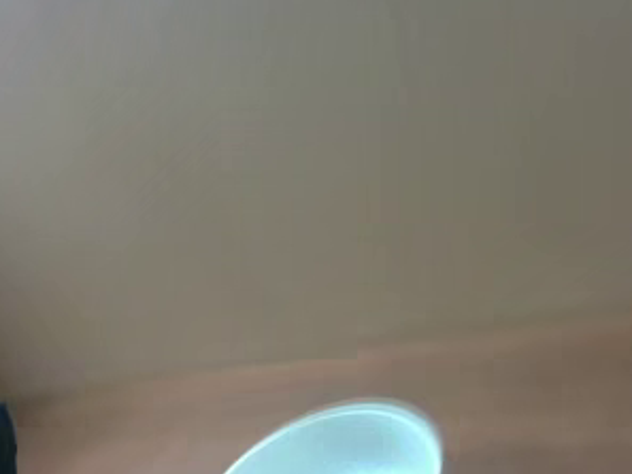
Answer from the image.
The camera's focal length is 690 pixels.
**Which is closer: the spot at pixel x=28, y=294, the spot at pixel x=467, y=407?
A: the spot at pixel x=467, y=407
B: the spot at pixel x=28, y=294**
A

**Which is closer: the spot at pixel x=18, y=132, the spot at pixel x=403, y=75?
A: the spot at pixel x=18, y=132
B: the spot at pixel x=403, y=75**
B

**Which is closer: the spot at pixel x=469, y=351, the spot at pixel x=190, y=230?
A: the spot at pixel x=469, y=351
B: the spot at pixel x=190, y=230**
A

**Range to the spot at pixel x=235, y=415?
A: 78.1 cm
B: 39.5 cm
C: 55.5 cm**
A

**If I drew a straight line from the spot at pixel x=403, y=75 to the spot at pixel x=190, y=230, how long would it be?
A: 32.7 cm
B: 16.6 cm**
A

